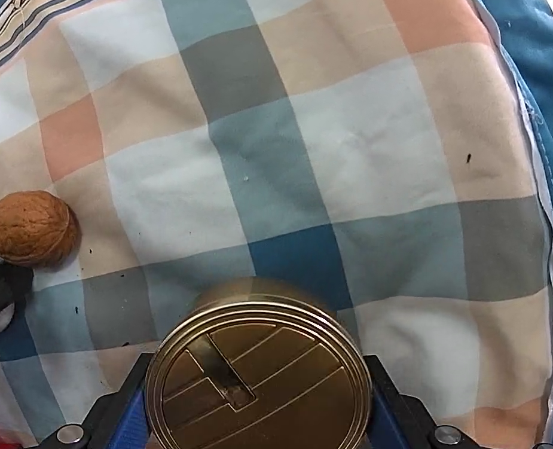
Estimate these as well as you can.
<question>I want the one farther from the camera, the point at <470, 190> or the point at <197, 261>.</question>
<answer>The point at <197, 261>.</answer>
<question>I'm checking: the point at <134, 247> further than 17 centimetres from the camera?</question>
<answer>No.</answer>
<question>Compute the depth of the point at <5, 260> in camera coordinates. Answer in centimeters. No need to be exact. Don't use digits.</question>
<answer>Twelve centimetres.</answer>
<question>depth from camera for the point at <102, 230>
Answer in centimeters. No need to be exact. Don't use digits.</question>
<answer>Twelve centimetres.</answer>
